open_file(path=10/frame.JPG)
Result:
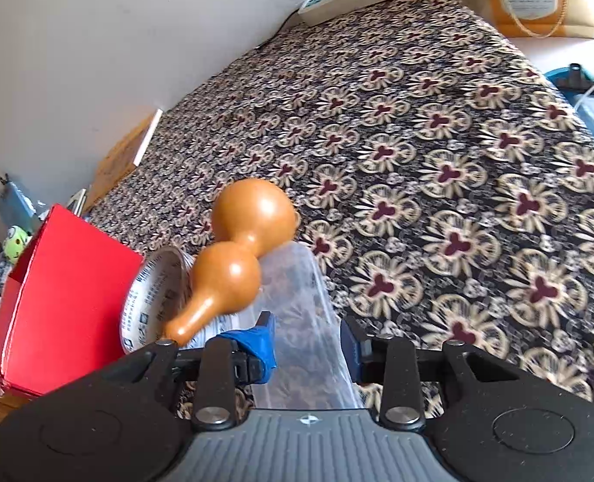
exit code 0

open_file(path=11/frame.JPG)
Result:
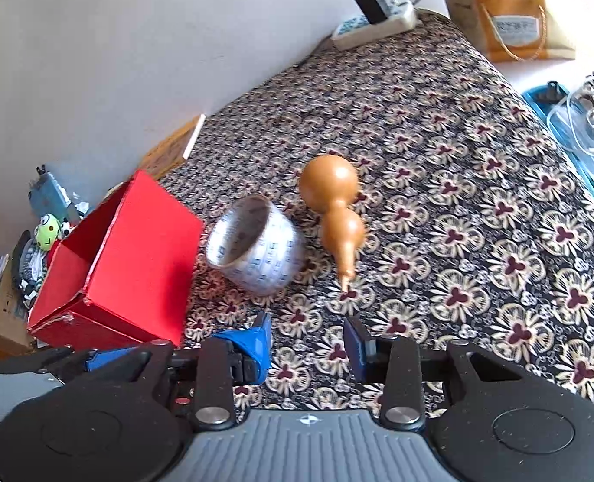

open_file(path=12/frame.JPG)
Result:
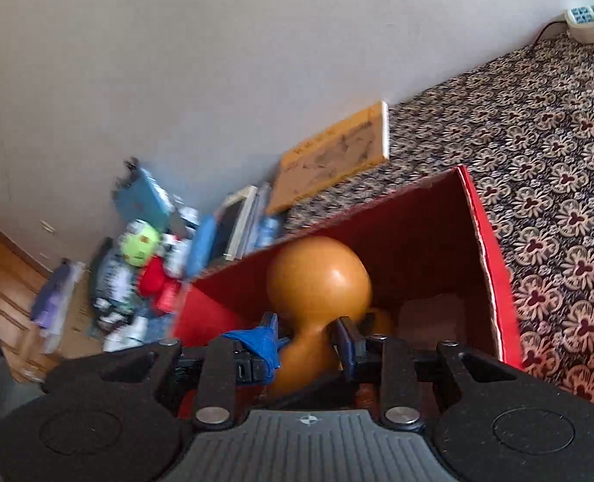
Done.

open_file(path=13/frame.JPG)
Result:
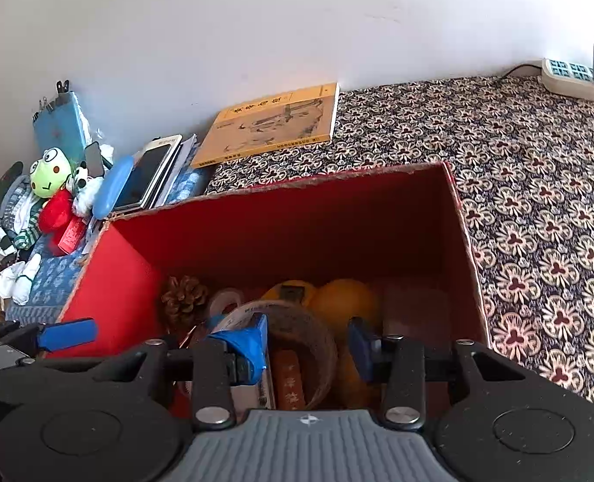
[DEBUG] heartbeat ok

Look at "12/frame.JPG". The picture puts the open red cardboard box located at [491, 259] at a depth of 130 millimetres.
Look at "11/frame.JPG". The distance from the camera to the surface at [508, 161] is 233 millimetres.
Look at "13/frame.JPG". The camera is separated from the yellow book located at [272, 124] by 515 millimetres.
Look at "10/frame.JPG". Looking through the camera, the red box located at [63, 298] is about 249 millimetres away.
